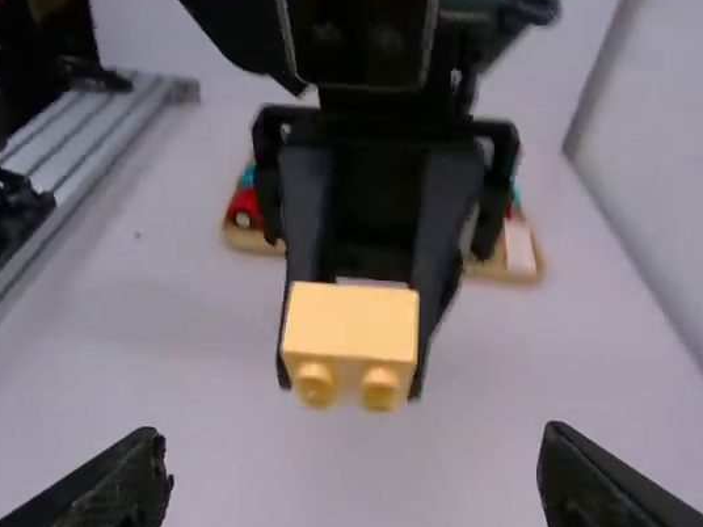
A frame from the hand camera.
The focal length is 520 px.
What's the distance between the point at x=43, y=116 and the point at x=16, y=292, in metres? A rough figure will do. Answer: 0.33
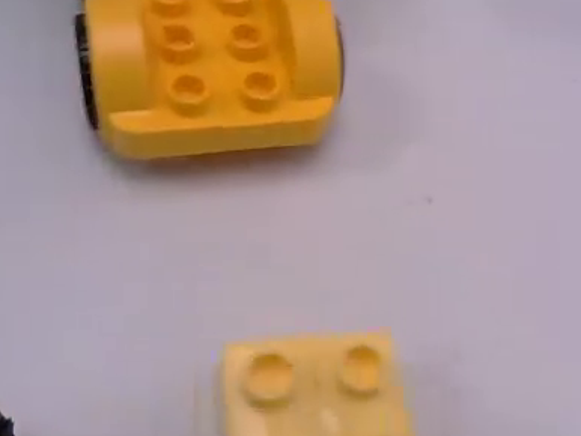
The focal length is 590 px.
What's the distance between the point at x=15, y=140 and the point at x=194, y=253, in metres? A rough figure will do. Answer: 0.05
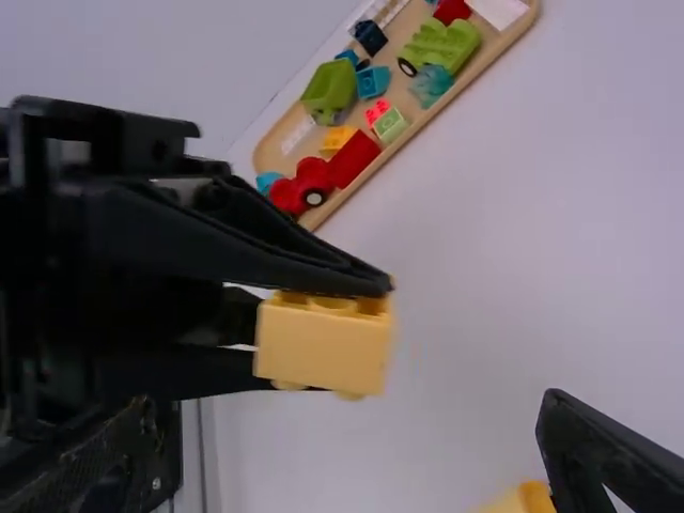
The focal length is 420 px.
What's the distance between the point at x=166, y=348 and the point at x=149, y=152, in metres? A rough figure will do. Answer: 0.07
